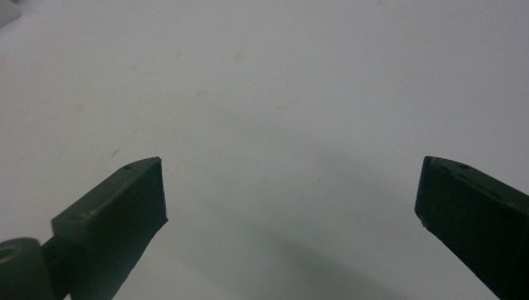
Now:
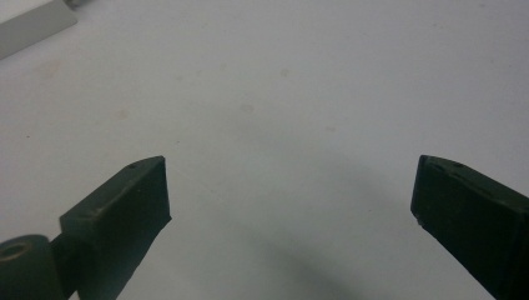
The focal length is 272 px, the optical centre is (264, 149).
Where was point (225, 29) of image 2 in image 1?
[178, 17]
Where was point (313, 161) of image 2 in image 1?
[268, 140]
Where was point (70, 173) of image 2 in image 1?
[28, 170]
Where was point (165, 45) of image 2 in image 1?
[118, 36]
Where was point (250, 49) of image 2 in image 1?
[204, 35]
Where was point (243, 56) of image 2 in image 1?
[198, 43]
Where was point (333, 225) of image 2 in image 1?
[287, 197]
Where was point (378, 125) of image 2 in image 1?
[328, 102]
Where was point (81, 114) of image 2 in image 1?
[35, 111]
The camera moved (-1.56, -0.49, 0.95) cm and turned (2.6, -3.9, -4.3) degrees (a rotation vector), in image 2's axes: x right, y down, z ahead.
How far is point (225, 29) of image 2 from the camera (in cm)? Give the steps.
Same point in image 1: (178, 17)
Lens distortion: small
Without the rotation = (178, 17) rotated by (-2.6, 3.9, 4.3) degrees = (209, 29)
Parallax in x = 209 - 225 = -16 px
Pixels from centre = 209 - 264 = -55 px
Depth = (focal length * move right - pixels from centre * move ahead) / parallax = (272 * (-1.56) - (-55) * 0.95) / (-16) = (-424.32 - (-52.25)) / (-16) = -372.07 / (-16) = 23.3 cm
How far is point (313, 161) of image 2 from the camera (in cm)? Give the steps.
Same point in image 1: (268, 140)
Lens distortion: small
Without the rotation = (268, 140) rotated by (-2.6, 3.9, 4.3) degrees = (287, 153)
Parallax in x = 287 - 313 = -26 px
Pixels from centre = 287 - 264 = 23 px
Depth = (focal length * move right - pixels from centre * move ahead) / parallax = (272 * (-1.56) - 23 * 0.95) / (-26) = (-424.32 - 21.85) / (-26) = -446.17 / (-26) = 17.2 cm
